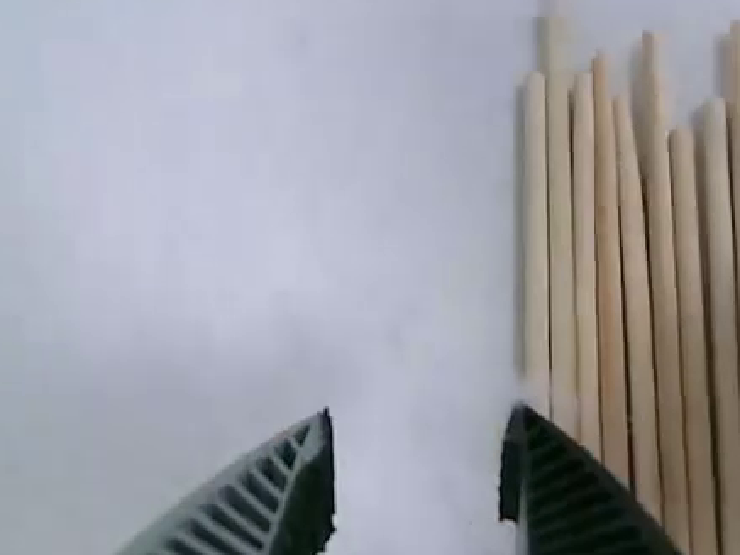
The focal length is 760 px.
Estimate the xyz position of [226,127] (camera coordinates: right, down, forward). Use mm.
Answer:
(-42, -44, 224)

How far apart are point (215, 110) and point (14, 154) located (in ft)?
0.202

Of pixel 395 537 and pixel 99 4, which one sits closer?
pixel 395 537

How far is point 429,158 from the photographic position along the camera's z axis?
212 mm

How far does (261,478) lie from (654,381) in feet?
0.382

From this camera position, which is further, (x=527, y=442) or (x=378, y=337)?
(x=378, y=337)

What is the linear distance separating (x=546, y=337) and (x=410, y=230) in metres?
0.046

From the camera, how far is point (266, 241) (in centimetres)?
21.1

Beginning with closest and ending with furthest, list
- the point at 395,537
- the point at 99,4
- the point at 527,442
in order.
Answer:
the point at 527,442 < the point at 395,537 < the point at 99,4

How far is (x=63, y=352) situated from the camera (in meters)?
0.209

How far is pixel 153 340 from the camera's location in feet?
0.678

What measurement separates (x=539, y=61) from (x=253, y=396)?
0.402 ft

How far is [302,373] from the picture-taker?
198 mm

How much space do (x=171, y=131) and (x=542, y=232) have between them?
11.1cm

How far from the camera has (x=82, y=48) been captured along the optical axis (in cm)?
23.9

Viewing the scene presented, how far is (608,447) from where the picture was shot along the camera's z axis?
0.183 m

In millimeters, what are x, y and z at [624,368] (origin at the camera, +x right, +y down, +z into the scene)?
(63, 22, 188)

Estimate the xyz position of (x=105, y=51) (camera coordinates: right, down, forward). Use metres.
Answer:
(-0.081, -0.069, 0.237)

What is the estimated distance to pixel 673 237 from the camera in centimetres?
19.6

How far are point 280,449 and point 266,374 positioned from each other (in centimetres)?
8.4

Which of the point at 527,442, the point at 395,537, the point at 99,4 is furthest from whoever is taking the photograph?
the point at 99,4

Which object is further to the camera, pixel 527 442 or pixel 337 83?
pixel 337 83

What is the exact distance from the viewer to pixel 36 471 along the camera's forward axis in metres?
0.200
